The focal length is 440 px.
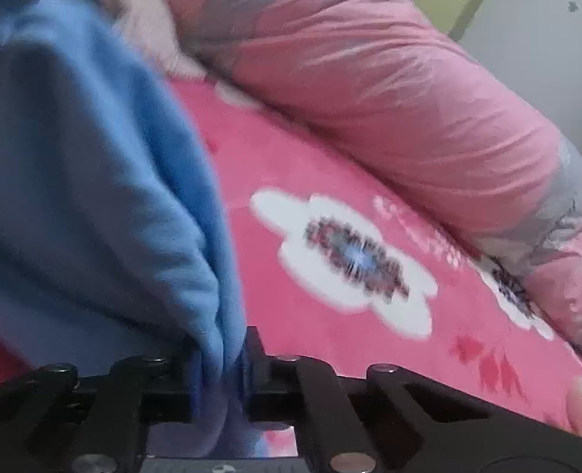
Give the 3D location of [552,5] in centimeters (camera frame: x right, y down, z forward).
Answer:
(155.6, -129.1, 197.1)

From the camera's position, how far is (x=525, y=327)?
676mm

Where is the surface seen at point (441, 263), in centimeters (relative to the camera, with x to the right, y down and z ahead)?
(23.4, 4.2, 65.8)

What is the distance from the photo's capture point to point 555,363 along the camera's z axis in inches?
25.24

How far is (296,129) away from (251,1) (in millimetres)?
238

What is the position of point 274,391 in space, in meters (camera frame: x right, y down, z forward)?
(-0.003, 0.032, 0.089)

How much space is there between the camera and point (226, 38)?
729 mm

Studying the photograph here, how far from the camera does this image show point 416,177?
731 mm

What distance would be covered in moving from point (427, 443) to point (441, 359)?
1.354 ft

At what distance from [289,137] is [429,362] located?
1.440 ft

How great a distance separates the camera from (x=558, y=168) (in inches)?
27.31

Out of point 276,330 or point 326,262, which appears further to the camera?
point 326,262

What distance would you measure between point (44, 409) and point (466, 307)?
23.64 inches

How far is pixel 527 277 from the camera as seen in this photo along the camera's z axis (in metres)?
0.771

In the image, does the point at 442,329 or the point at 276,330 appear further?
the point at 442,329

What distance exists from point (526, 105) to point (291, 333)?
66.1 centimetres

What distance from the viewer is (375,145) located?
73.4 centimetres

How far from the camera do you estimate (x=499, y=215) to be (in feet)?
2.346

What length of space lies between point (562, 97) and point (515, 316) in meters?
2.041

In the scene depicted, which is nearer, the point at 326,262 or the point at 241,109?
the point at 326,262

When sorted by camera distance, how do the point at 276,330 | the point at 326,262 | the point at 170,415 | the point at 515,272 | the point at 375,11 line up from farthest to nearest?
the point at 515,272, the point at 375,11, the point at 326,262, the point at 276,330, the point at 170,415

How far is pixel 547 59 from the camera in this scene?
2.076 meters

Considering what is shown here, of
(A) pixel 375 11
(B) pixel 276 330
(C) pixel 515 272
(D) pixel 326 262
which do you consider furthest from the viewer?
(C) pixel 515 272
